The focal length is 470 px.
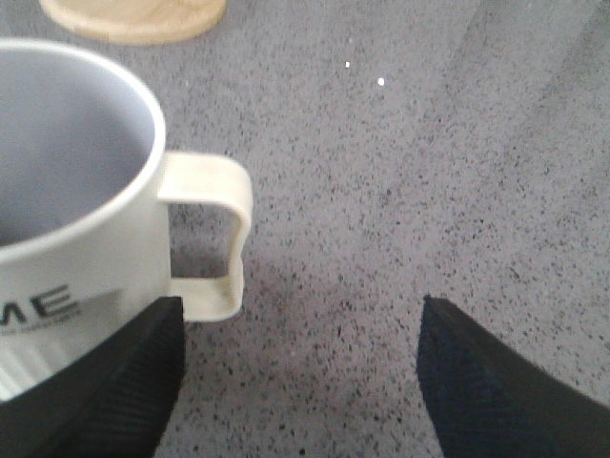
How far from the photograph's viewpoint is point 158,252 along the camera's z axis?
0.149 meters

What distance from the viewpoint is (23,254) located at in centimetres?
10.2

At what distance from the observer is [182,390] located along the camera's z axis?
182 millimetres

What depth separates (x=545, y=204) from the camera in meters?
0.284

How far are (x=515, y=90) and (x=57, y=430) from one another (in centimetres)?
38.0

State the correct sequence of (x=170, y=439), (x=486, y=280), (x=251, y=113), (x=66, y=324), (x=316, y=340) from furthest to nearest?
(x=251, y=113) > (x=486, y=280) > (x=316, y=340) > (x=170, y=439) > (x=66, y=324)

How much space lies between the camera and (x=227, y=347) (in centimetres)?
19.6

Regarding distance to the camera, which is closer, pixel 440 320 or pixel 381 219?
pixel 440 320

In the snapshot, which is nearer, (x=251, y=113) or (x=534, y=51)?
(x=251, y=113)

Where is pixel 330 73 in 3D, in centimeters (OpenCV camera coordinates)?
(2.0, -10.3, 33.7)

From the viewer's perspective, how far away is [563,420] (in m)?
0.066

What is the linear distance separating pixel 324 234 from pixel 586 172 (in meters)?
0.192

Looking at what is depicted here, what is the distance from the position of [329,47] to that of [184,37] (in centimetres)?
10.7

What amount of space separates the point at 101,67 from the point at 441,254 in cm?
18.1

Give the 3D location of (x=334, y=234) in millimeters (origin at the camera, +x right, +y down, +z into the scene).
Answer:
(17, 9, 244)

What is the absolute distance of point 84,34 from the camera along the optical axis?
317 mm

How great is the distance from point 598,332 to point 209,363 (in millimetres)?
186

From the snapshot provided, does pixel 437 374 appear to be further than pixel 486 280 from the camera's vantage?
No

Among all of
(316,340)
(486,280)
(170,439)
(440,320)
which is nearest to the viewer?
(440,320)

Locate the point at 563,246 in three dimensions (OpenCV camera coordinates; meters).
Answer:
(0.146, 0.016, 0.264)

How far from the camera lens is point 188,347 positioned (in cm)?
19.3

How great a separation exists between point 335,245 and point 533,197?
0.134 meters

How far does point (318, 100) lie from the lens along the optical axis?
1.034 ft
